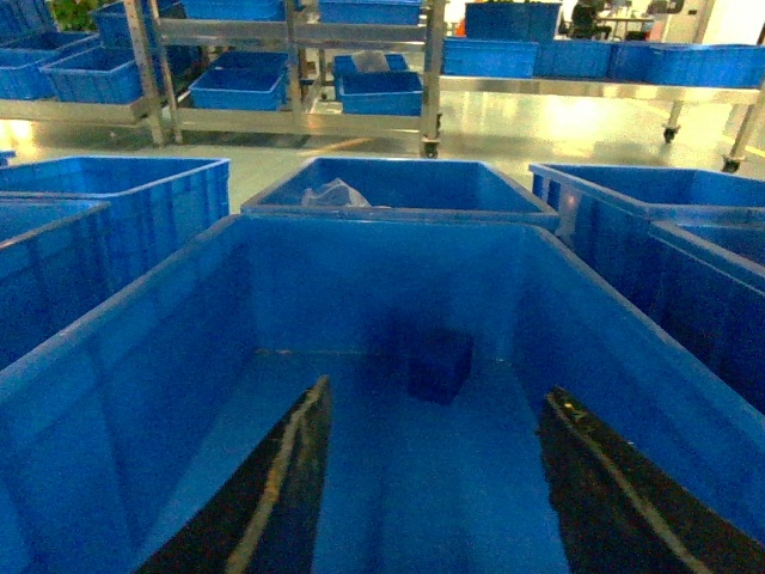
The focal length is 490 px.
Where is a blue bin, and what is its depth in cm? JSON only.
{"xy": [482, 185], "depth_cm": 88.4}
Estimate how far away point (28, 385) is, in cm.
20.6
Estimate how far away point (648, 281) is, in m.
0.511
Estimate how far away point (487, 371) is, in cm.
50.4
